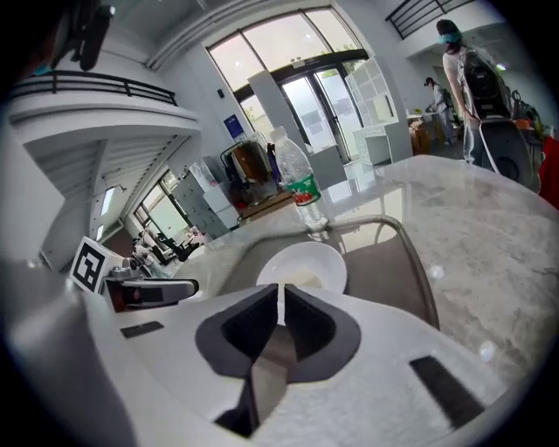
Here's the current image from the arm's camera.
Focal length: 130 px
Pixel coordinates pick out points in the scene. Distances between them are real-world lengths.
Give an estimate of the distance between the spot at (216, 196) and the spot at (270, 235). Say it as you would aloud.
nine feet

Give an estimate of the distance between the spot at (244, 129) and the spot at (290, 216). Say it as you would aloud.
ten feet

Give an estimate of the distance between the spot at (253, 188) and the spot at (378, 271). Say it as you would aloud.
nine feet

How far off is the spot at (228, 195) from whoever took this picture? Say it as you would aloud.
nine feet

i need the depth for the spot at (216, 196)
Say it as you would aloud.
nine feet

Find the depth of the spot at (253, 188). Say it as you would aloud.
nine feet

Compute the depth of the spot at (244, 129) in camera coordinates. Say it as you would aloud.
eight feet

